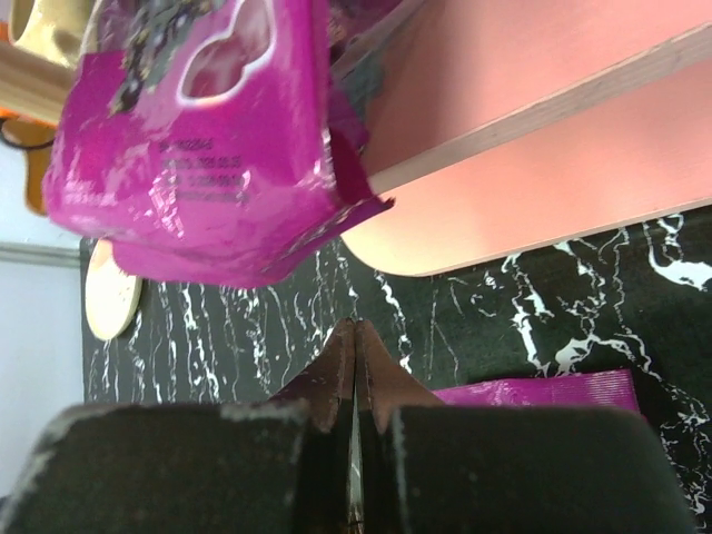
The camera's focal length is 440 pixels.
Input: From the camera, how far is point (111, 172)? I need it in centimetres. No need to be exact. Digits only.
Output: 13
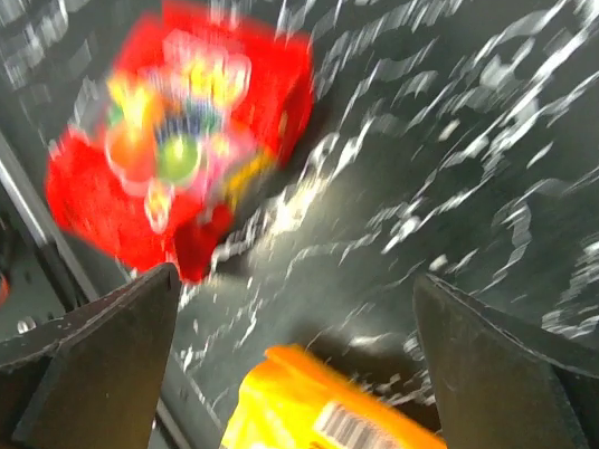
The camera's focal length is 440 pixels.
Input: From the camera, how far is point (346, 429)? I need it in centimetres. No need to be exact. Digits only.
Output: 23
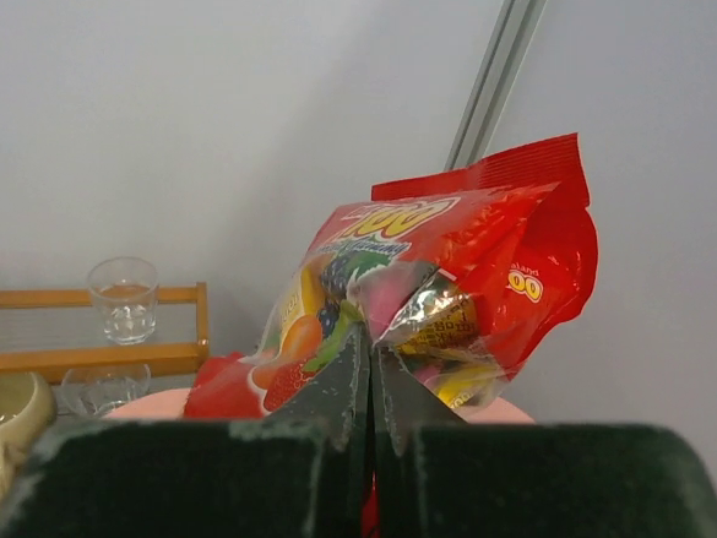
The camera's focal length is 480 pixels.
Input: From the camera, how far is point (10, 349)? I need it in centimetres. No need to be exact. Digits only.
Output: 47
